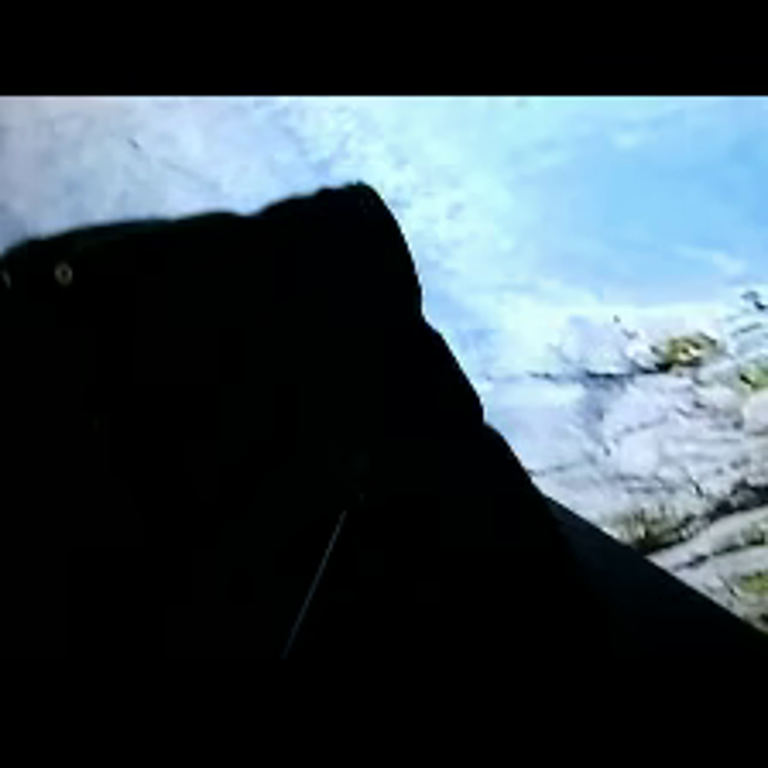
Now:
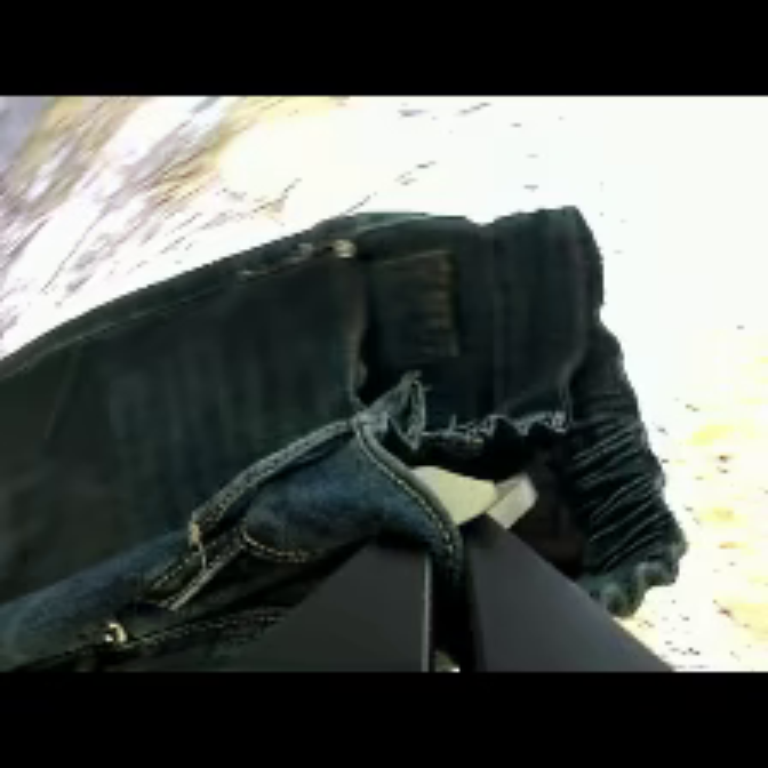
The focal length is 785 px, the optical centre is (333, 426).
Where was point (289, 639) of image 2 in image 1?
on the gripper
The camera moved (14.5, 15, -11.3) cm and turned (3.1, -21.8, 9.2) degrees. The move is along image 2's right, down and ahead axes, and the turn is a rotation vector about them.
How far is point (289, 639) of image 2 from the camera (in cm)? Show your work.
Match in image 1: it moves with the camera, so can't triangulate
Depth ~ 11.1 cm
